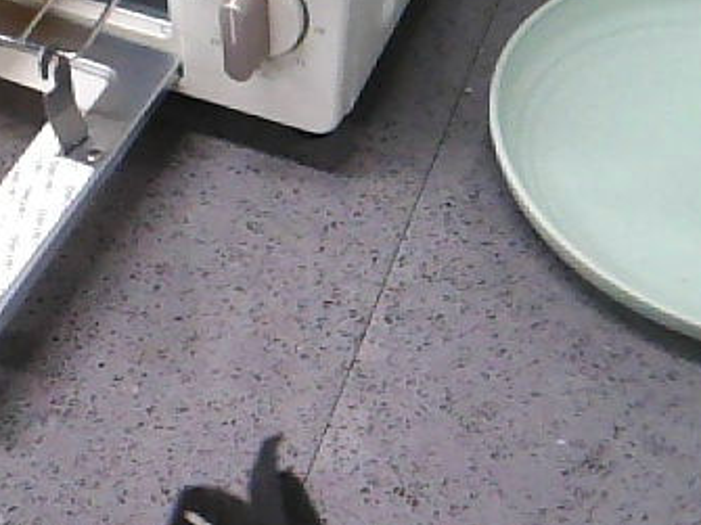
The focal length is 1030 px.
1. 20 cm — is pixel (356, 231) closer than that to the camera? True or false?
False
2. Pixel (344, 408) is how far from pixel (553, 34)? In cm, please. Number only.
18.9
3. What is the Euclidean distance between pixel (19, 264) and pixel (618, 5)? In cm, please. Number only.
27.6
